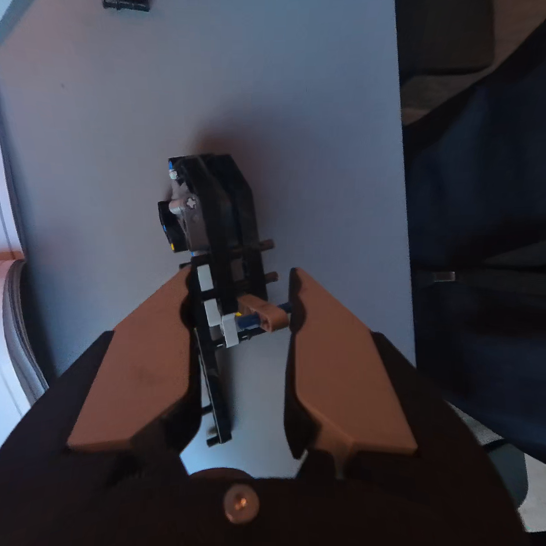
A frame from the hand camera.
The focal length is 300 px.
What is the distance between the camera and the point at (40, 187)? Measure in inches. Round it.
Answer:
6 inches
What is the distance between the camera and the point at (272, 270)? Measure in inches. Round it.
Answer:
8 inches
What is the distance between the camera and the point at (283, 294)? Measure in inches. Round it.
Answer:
8 inches
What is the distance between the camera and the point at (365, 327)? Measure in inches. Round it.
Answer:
4 inches
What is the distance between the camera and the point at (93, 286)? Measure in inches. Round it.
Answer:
6 inches
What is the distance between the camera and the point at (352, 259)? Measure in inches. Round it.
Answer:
9 inches
